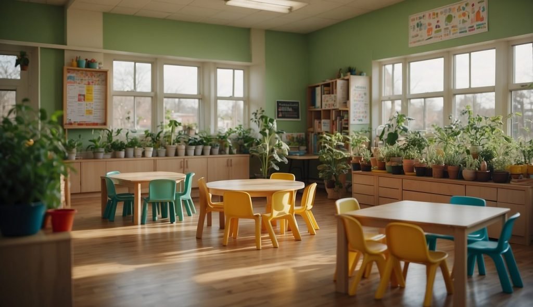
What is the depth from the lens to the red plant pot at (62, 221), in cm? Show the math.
Opposite edges: (48, 212), (75, 212)
Real span across the view ≈ 16.0 cm
Apparent span = 75 - 48 = 27 px
Focal length ≈ 480 px
Depth = focal length × real span / apparent span = 480 × 16.0 / 27 = 284.4 cm
